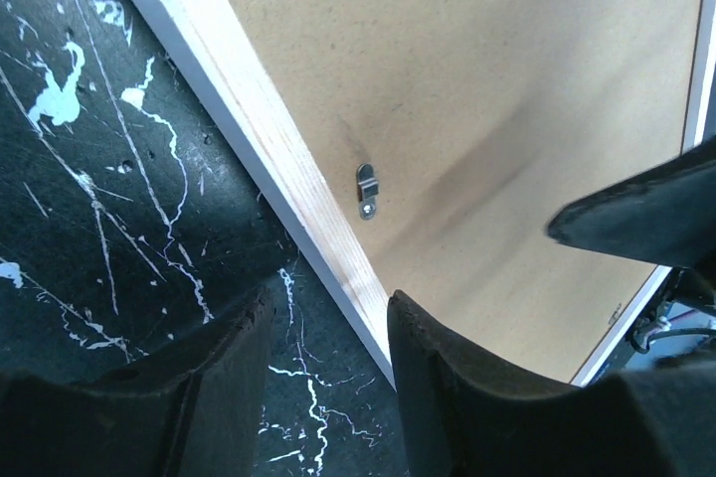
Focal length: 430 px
The axial distance from the jaws to the metal turn clip is 4 cm.
Relative to the gripper, the metal turn clip is on the right.
